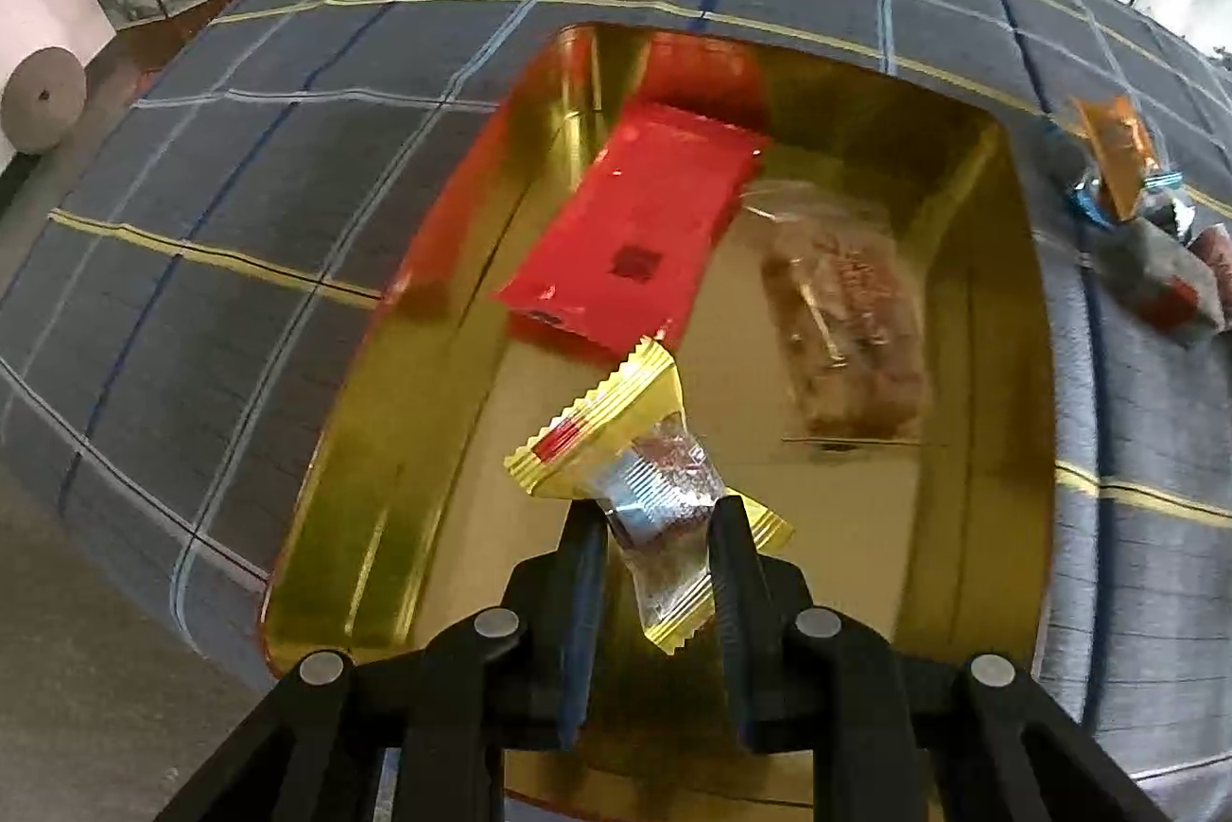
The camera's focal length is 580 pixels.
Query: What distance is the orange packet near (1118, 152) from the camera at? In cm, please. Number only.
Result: 21.3
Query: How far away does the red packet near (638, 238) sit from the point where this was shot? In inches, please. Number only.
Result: 7.4
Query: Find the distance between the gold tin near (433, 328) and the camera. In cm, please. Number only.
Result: 16.7
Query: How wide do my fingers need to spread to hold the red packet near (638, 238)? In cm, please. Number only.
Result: 5.3
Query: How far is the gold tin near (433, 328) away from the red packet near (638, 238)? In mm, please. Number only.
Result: 72
